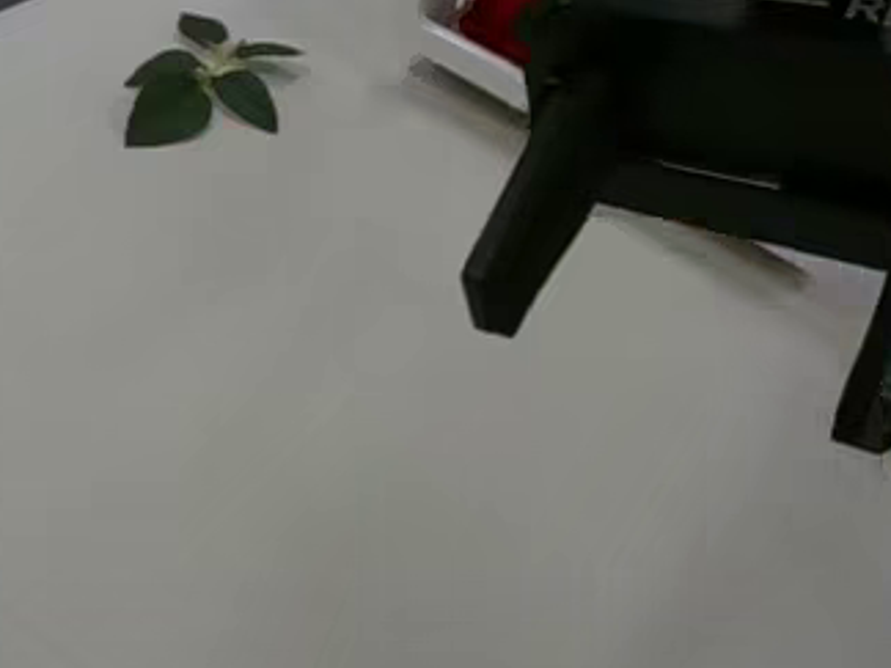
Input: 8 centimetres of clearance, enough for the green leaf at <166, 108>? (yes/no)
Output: yes
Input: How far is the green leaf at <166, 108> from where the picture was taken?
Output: I'd say 641 millimetres.
